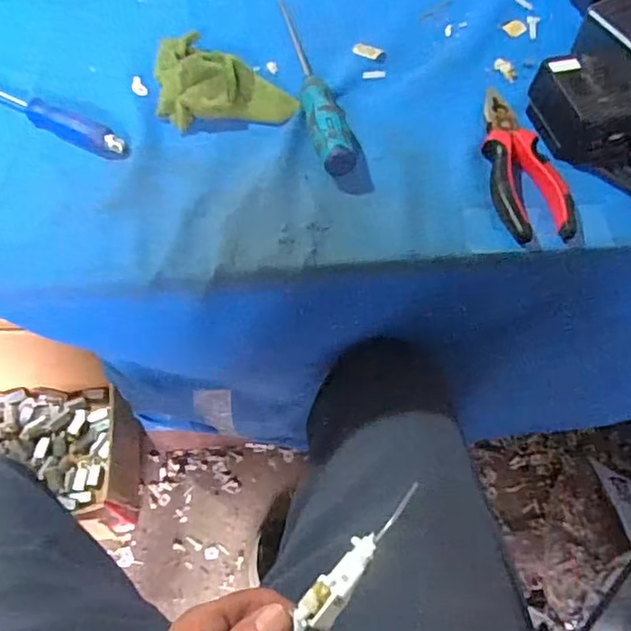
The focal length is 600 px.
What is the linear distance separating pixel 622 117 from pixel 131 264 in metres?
0.394

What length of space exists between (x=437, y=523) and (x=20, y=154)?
438 millimetres

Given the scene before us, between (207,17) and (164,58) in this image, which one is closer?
(164,58)

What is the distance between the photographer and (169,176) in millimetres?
469

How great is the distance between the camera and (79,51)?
54.0cm

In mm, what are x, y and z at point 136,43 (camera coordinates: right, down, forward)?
(-166, -252, 552)

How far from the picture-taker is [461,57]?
0.559m

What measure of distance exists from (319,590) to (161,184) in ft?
1.039

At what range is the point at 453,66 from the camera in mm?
551

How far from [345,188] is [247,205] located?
7.9 centimetres

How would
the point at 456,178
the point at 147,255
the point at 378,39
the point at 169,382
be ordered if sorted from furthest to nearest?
the point at 169,382 → the point at 378,39 → the point at 456,178 → the point at 147,255

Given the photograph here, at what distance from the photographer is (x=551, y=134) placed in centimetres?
50.3

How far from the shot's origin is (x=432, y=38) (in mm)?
573

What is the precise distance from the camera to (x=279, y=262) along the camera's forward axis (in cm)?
43.8

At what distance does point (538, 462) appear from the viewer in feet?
3.308

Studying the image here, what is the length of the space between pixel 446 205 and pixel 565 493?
69.8 cm

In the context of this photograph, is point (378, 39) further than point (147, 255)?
Yes

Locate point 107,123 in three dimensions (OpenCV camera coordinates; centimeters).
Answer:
(-16.9, -15.6, 48.7)

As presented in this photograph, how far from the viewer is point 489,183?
476 millimetres

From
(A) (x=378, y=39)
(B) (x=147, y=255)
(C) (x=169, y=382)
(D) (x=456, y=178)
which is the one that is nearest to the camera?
(B) (x=147, y=255)

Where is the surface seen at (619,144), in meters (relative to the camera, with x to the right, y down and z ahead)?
(0.243, -0.137, 0.477)

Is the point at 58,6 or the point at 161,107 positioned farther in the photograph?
the point at 58,6

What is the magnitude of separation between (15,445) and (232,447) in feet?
1.140
